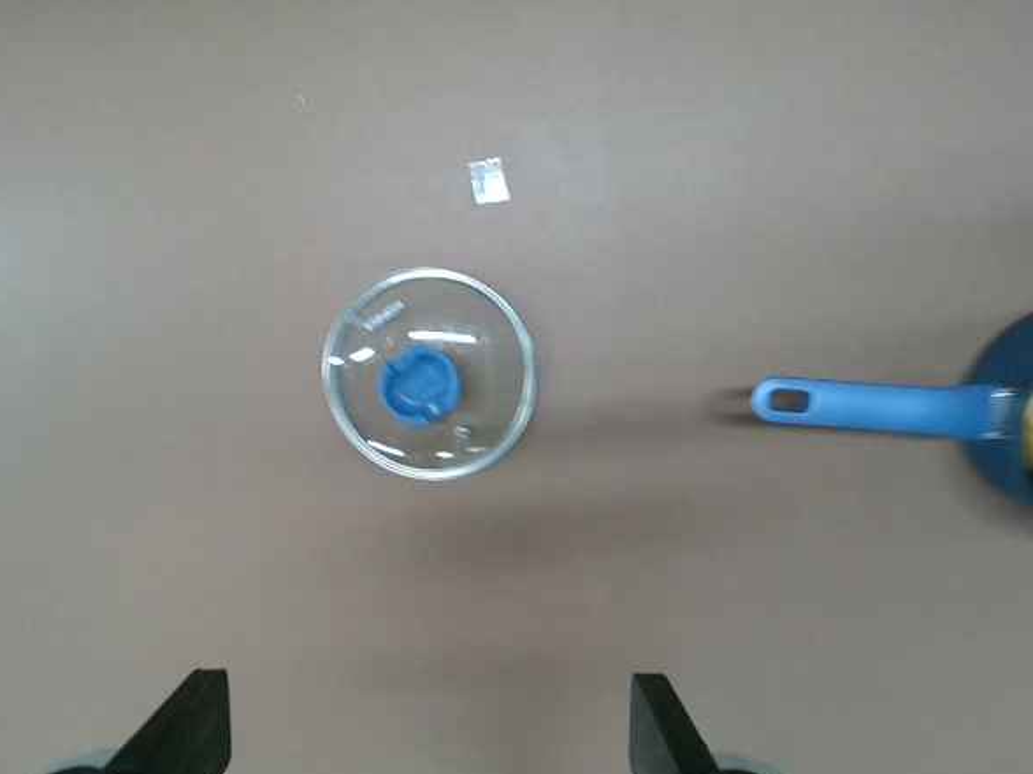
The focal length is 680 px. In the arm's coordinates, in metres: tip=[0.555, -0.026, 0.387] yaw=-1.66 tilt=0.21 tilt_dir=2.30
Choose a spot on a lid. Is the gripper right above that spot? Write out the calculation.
Lid: pixel (429, 374)
Going straight down, the gripper lands at: (535, 387)
Offset right in the picture ≈ -0.076 m
Offset up in the picture ≈ 0.018 m
Picture right, in the arm's axes = (cos(yaw), sin(yaw)) = (cos(-1.66), sin(-1.66)) = (-0.089, -0.996)
Picture up, in the arm's axes = (-sin(yaw), cos(yaw)) = (0.996, -0.089)
Move = offset right × picture right + offset up × picture up = -0.076 × (-0.089, -0.996) + 0.018 × (0.996, -0.089) = (0.025, 0.074) m
Goal = tip + move = (0.555, -0.026) + (0.025, 0.074) = (0.580, 0.048) m
Distance to move = √(0.025² + 0.074²) = 0.078 m
Lined up (within 0.02 m)? 0.078 ≥ 0.02, so no
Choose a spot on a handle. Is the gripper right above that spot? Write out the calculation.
Handle: pixel (875, 406)
Going straight down, the gripper lands at: (535, 387)
Offset right in the picture ≈ 0.222 m
Offset up in the picture ≈ 0.005 m (as if seen from straight overhead; perspective puts the point's pixel below the landing spot)
Picture right, in the arm's axes = (cos(yaw), sin(yaw)) = (cos(-1.66), sin(-1.66)) = (-0.089, -0.996)
Picture up, in the arm's axes = (-sin(yaw), cos(yaw)) = (0.996, -0.089)
Move = offset right × picture right + offset up × picture up = 0.222 × (-0.089, -0.996) + 0.005 × (0.996, -0.089) = (-0.015, -0.222) m
Goal = tip + move = (0.555, -0.026) + (-0.015, -0.222) = (0.540, -0.248) m
Distance to move = √((-0.015)² + (-0.222)²) = 0.223 m
Lined up (within 0.02 m)? 0.223 ≥ 0.02, so no
